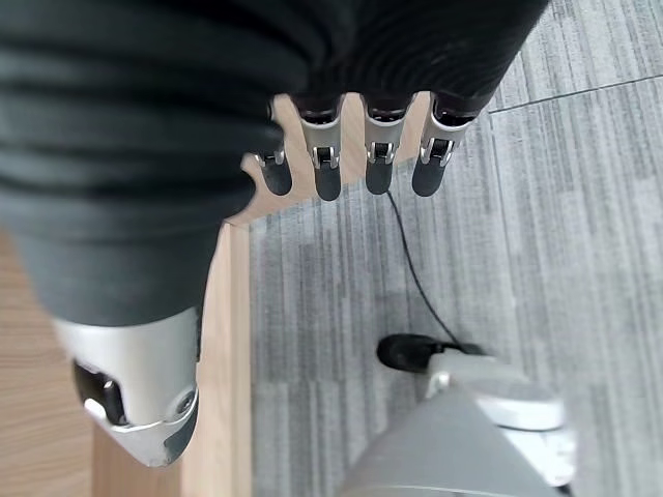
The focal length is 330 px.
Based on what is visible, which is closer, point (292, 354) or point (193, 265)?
point (193, 265)

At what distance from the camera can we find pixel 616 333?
0.507 metres

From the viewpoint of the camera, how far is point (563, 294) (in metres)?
0.536

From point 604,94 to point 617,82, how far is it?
30 millimetres

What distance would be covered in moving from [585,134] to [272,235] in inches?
23.67

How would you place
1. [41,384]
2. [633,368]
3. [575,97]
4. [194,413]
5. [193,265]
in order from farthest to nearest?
[41,384] > [575,97] > [633,368] > [194,413] > [193,265]

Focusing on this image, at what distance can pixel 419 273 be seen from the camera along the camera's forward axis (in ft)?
2.012

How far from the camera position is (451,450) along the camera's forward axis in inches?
6.14

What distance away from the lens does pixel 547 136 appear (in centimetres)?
56.9

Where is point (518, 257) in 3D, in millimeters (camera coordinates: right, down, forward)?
(349, -15, 563)

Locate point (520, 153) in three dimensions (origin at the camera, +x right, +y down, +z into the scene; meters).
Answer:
(0.364, -0.199, 0.580)

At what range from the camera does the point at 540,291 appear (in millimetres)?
546

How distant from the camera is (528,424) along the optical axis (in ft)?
0.837

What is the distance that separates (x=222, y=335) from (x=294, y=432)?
240mm

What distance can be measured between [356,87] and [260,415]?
0.709 metres

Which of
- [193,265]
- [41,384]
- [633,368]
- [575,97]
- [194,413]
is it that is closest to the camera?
[193,265]

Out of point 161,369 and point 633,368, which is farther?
point 633,368

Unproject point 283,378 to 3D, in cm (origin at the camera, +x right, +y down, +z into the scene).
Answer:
(-6.7, 23.3, 67.4)

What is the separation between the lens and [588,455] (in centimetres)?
49.0

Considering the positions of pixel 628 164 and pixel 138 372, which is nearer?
pixel 138 372

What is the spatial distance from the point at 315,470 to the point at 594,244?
62.9 cm

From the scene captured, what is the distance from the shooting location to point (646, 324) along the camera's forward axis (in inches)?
19.53

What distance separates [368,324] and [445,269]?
17.7 centimetres
